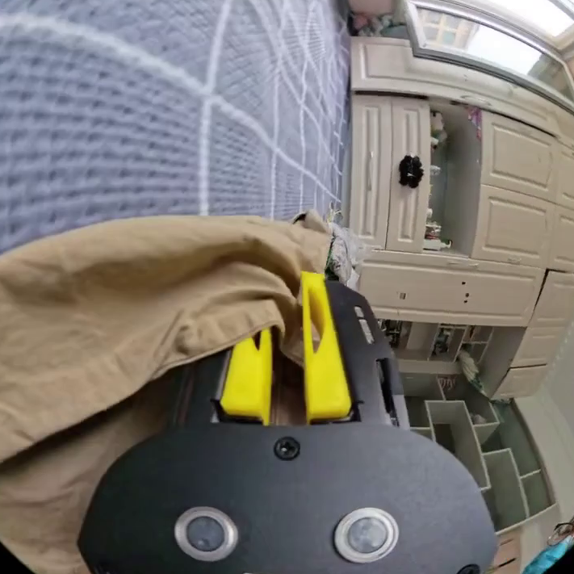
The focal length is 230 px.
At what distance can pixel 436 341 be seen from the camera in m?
2.946

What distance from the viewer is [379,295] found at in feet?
7.317

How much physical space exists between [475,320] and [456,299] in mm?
382

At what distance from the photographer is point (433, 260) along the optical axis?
6.432ft

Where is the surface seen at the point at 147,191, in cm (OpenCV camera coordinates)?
(-12.5, -8.3, 16.9)

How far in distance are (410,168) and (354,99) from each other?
0.840 meters

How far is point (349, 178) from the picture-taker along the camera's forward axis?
196.0 centimetres

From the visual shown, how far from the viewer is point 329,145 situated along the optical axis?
4.186 feet

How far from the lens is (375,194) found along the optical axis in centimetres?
192.1

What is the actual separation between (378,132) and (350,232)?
99.3 centimetres

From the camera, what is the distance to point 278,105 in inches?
17.91

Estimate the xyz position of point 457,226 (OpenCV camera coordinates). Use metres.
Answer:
(1.963, -0.668, 2.122)

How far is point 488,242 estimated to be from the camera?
174.4 cm

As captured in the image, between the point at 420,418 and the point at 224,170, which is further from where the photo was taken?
the point at 420,418

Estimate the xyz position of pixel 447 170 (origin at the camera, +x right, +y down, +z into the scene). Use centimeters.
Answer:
(203.1, -143.3, 219.9)

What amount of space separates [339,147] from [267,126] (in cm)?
154.4

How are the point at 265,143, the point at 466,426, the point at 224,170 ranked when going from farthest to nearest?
the point at 466,426 → the point at 265,143 → the point at 224,170

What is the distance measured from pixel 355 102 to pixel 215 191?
2.200 metres

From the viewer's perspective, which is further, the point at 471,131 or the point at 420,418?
the point at 420,418

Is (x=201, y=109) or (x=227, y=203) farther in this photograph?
(x=227, y=203)

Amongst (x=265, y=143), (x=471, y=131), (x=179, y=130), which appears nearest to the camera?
(x=179, y=130)

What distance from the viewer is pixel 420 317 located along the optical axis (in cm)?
215.7

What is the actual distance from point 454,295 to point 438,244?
55.7 cm
